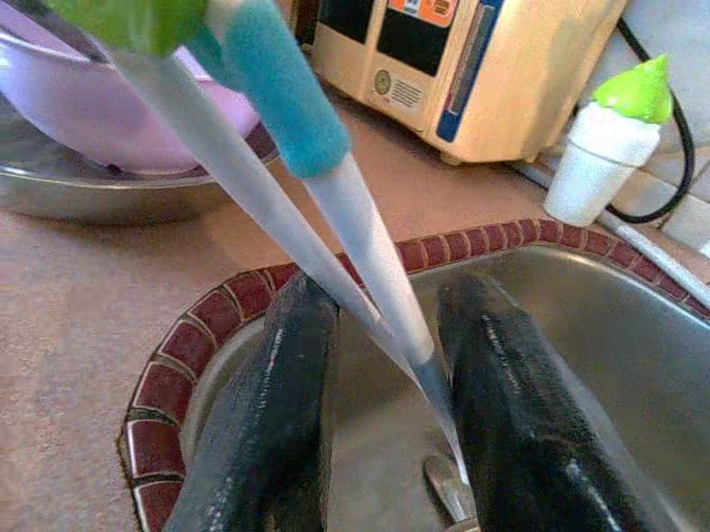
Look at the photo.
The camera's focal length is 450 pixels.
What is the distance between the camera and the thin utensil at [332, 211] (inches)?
About 2.6 in.
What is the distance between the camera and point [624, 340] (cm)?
About 31.4 cm.
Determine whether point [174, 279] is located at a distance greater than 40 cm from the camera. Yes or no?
No.
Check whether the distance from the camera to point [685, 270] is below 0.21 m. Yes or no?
No.
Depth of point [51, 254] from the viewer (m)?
About 0.178 m.
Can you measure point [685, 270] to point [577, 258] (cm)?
About 6.7 cm.
